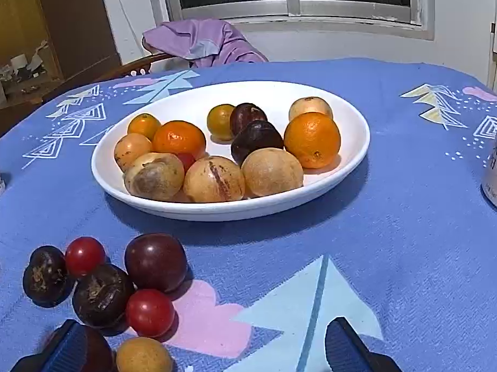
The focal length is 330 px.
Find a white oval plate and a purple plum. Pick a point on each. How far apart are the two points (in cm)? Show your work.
White oval plate: at (356, 134), depth: about 26.5 cm
Purple plum: at (155, 263), depth: about 18.9 cm
Difference across the image: about 19.3 cm
Depth difference = 26.5 - 18.9 = 7.6 cm
Distance = sqrt(difference across the image^2 + depth difference^2) = sqrt(19.3^2 + 7.6^2) = 20.7 cm
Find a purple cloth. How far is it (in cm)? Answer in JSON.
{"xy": [205, 41], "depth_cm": 98.0}
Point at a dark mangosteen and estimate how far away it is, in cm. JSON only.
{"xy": [46, 276], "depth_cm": 20.6}
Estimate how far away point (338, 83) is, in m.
0.424
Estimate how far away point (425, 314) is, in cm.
16.2
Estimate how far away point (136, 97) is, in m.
0.500
